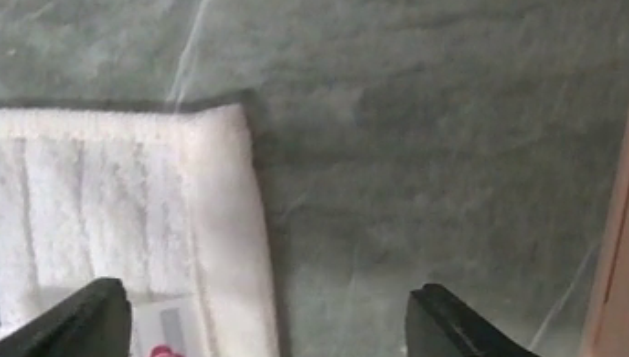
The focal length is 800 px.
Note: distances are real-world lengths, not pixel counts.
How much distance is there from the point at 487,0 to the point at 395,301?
67mm

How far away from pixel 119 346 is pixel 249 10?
0.08 metres

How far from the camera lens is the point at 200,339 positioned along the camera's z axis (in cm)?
18.4

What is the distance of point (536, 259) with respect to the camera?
0.17 m

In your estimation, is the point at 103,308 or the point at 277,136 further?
the point at 277,136

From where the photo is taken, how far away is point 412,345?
136 mm

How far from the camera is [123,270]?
0.18 meters

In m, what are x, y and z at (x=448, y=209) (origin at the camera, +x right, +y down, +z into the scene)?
(0.029, 0.007, 0.172)

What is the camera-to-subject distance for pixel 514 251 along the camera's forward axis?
17.1cm

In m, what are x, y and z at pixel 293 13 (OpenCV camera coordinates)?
(-0.005, -0.035, 0.171)

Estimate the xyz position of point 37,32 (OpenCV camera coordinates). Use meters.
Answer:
(-0.063, -0.033, 0.180)

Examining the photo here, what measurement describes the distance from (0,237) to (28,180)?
0.02 m

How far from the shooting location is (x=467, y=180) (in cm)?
17.1

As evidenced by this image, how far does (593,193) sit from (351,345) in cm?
6.2

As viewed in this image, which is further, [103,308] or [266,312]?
[266,312]

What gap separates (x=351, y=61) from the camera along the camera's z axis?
171 mm

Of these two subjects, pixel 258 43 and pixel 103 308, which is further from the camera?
pixel 258 43

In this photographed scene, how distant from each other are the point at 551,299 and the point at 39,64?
126mm

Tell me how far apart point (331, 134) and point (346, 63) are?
0.051 ft

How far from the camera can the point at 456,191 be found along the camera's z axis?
171 millimetres

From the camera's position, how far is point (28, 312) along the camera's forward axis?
189mm
